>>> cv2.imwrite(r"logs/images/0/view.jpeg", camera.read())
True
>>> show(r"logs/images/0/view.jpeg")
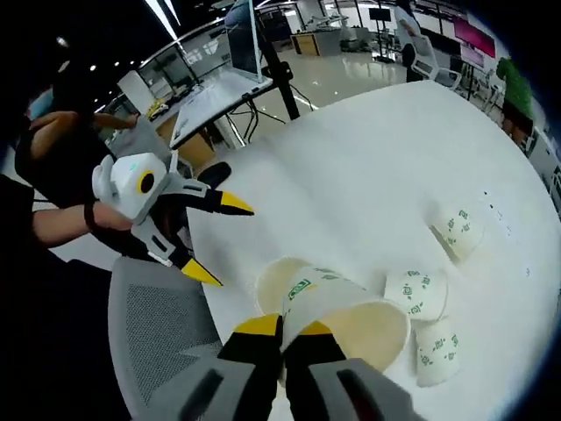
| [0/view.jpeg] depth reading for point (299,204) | 0.322 m |
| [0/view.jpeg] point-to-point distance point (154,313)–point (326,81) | 3.009 m |
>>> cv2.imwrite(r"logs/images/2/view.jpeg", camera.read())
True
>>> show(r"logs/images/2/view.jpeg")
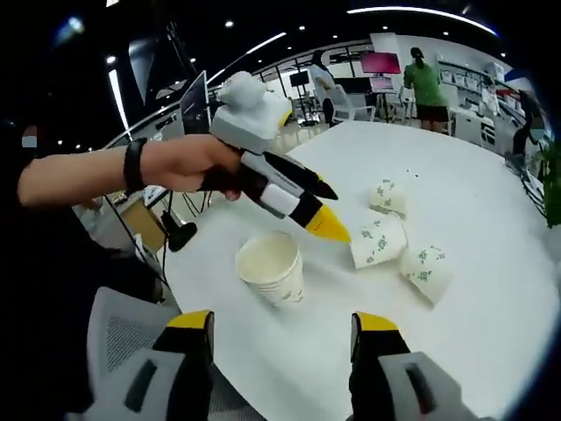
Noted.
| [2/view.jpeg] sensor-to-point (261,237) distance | 0.228 m |
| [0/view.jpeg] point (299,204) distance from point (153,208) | 0.235 m |
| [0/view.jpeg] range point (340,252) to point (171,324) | 0.309 m |
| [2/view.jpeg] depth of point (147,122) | 3.679 m |
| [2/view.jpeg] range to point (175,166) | 0.158 m |
